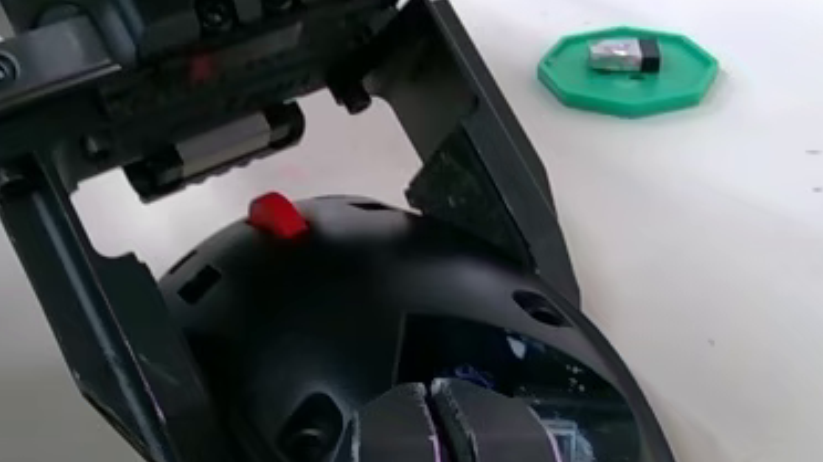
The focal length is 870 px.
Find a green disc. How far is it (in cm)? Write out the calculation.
Location: (686, 74)
Edge pixels: (538, 71), (717, 71)
Apparent size = 717 - 538 = 179 px
Actual size ≈ 4.5 cm
Depth = focal length × actual size / apparent size = 870 × 4.5 / 179 = 21.9 cm
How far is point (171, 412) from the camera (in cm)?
12.1
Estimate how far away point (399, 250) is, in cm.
13.8
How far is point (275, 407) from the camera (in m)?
0.120
